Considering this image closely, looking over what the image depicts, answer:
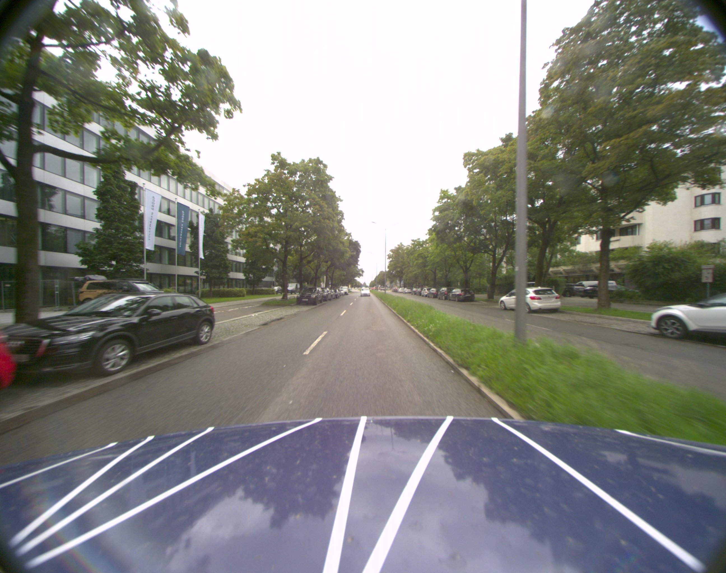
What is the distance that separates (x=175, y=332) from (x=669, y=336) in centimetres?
1451

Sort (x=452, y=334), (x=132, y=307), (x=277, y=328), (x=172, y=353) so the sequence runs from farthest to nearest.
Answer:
(x=277, y=328) > (x=172, y=353) > (x=132, y=307) > (x=452, y=334)

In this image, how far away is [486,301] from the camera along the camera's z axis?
1010 inches

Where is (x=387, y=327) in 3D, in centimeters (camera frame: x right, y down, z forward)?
(94, 151, 1021)

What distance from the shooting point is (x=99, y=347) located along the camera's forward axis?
4549mm

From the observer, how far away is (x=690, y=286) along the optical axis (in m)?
16.4

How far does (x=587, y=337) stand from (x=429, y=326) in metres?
5.43

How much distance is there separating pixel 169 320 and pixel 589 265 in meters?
43.2

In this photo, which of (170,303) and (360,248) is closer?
(170,303)

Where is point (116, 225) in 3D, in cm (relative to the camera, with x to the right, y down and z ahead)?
(-2008, -519, 2069)

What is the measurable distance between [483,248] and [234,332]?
24.5 m

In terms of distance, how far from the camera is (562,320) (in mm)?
12768

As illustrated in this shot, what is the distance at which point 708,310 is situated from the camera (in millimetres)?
7213

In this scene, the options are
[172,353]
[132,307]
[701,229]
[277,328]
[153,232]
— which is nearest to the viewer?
[132,307]

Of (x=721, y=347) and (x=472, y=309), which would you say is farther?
(x=472, y=309)

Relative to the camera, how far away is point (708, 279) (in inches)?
590

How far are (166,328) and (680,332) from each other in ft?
47.2

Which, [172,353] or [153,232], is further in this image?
[153,232]

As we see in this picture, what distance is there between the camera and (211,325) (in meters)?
7.69

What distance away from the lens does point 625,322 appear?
11.4 meters

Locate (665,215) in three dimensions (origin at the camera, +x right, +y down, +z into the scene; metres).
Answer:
(35.82, -8.77, 30.30)

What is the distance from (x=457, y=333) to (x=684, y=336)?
24.8 ft

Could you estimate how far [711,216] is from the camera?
28785 millimetres
